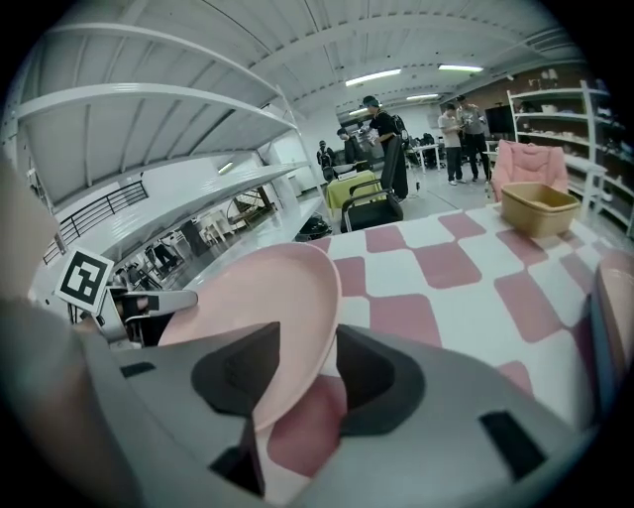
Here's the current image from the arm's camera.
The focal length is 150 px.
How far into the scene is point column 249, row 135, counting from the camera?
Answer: 1045 millimetres
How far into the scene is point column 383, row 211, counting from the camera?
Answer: 1067 millimetres
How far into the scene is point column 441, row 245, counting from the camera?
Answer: 176 millimetres
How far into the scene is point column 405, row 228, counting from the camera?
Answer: 246 millimetres
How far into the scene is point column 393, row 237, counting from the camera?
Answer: 240 millimetres
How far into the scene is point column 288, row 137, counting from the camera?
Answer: 4262 millimetres
